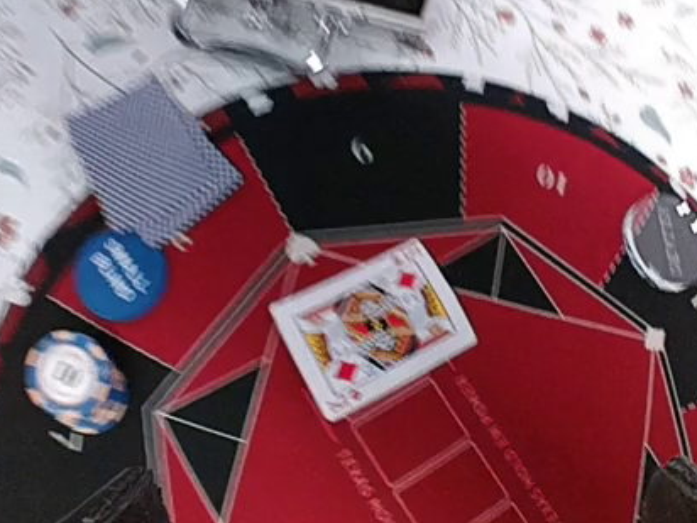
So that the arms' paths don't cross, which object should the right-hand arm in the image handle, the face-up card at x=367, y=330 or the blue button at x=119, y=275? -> the face-up card
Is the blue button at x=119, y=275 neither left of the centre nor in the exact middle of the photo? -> no
